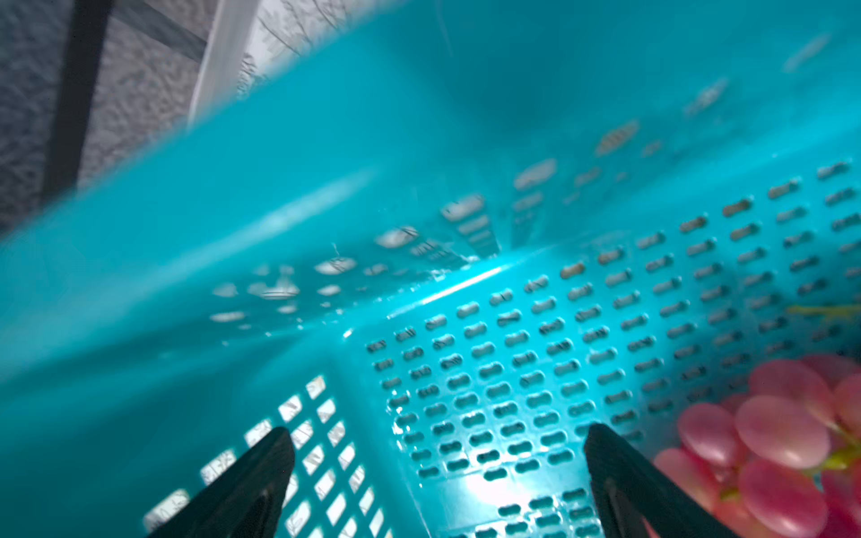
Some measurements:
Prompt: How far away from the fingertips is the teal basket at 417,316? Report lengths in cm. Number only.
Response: 5.4

